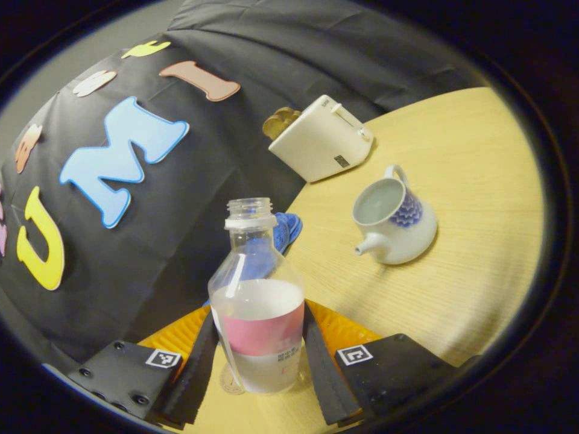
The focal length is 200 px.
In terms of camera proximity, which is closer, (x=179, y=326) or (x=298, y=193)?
(x=179, y=326)

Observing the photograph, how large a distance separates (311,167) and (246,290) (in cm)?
39.5

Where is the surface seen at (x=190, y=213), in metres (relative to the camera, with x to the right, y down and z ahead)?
(-0.241, -0.010, 0.426)

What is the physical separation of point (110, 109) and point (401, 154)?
2.479 feet

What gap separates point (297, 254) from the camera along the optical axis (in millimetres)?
335

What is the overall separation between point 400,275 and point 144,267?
0.521 metres

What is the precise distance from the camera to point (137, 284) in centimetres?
35.7

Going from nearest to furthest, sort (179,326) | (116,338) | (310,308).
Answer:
1. (179,326)
2. (310,308)
3. (116,338)

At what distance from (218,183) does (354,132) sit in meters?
0.346

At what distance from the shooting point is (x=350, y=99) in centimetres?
67.3

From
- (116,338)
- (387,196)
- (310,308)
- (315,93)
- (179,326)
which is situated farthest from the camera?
(315,93)

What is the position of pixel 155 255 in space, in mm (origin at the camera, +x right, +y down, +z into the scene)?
(-326, 111, 385)

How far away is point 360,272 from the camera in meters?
0.184

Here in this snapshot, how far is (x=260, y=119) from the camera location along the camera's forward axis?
50.1cm

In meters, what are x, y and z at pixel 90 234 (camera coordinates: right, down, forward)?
(-0.509, 0.052, 0.297)

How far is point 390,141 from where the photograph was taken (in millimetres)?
330

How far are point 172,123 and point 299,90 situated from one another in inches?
18.30

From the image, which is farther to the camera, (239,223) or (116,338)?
(116,338)

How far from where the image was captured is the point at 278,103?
20.83 inches

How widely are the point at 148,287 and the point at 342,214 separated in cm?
50.0

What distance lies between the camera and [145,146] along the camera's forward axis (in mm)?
361

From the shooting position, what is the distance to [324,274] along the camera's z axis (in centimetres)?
23.0

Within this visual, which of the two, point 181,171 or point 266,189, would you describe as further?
point 266,189
